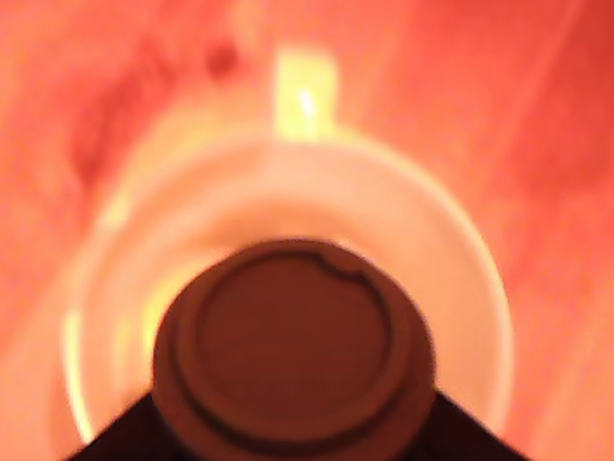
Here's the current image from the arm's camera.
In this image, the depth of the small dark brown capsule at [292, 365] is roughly 9.9cm.
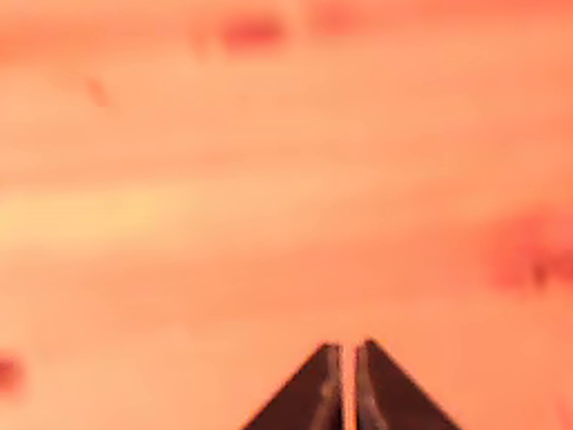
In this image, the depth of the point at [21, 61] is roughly 57.1cm.
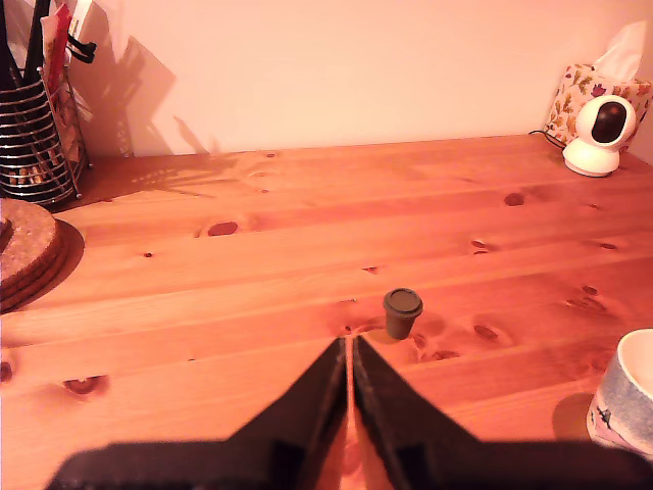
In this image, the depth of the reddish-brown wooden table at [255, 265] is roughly 51.4cm.
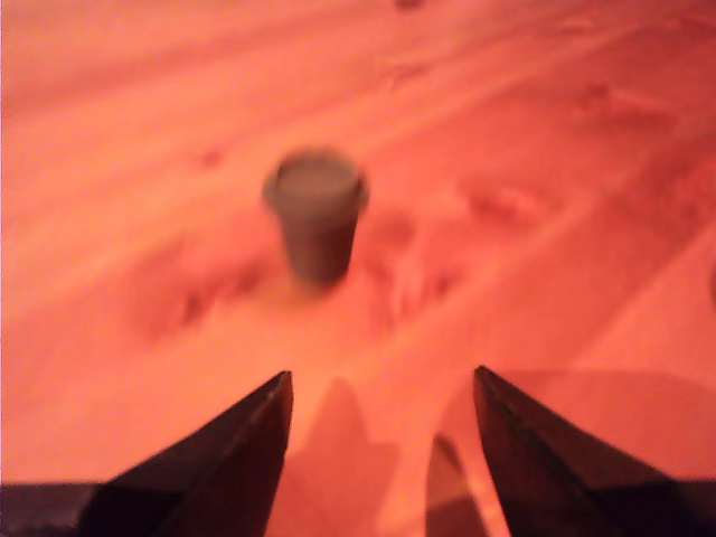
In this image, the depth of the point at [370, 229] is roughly 21.1cm.
